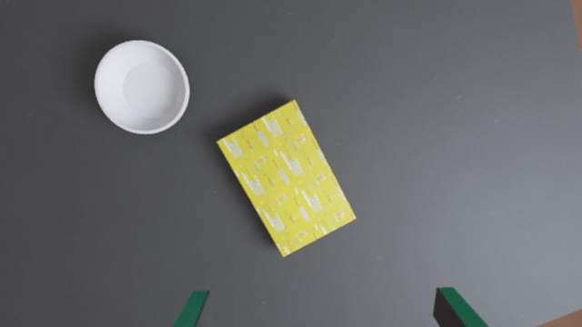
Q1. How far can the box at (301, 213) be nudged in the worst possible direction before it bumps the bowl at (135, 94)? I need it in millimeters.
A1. 50

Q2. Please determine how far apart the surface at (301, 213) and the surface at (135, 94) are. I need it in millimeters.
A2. 253

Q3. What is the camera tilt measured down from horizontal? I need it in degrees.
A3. 81

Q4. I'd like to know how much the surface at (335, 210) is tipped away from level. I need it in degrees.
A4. 0

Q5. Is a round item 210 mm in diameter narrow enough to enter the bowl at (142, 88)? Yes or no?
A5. No.

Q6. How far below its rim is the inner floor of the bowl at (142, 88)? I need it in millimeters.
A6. 23

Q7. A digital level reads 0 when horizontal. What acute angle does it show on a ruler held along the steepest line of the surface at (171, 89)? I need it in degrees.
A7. 0

